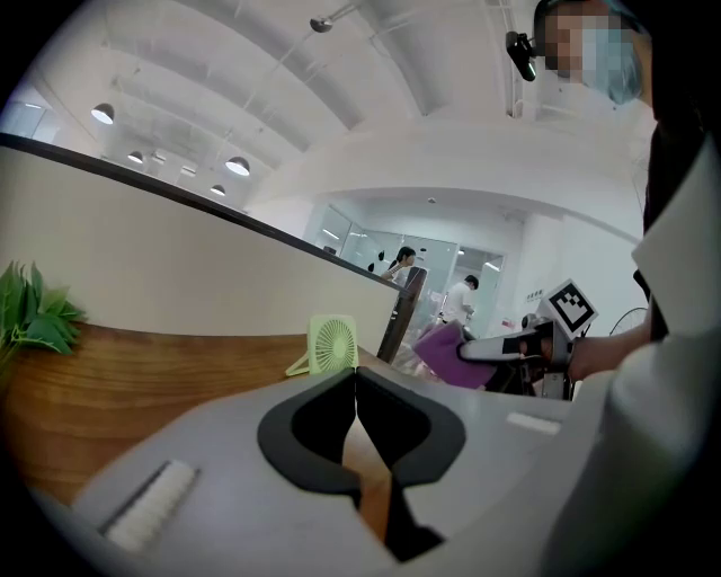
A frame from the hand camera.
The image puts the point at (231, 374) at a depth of 0.23 m.
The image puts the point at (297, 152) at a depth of 3.41 m.
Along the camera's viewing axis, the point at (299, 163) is 3.47 m out.
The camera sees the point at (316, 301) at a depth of 0.54 m.
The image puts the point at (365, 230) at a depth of 4.43 m.
